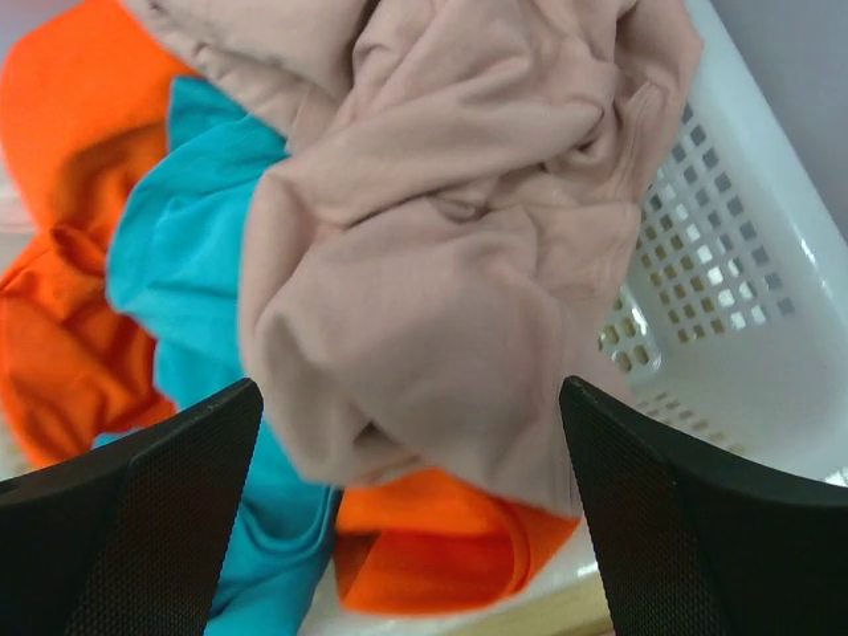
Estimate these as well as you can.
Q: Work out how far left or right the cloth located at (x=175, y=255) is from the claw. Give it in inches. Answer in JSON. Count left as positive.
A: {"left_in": 4.4}
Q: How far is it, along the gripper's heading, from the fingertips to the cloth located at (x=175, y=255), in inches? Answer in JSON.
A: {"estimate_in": 3.9}
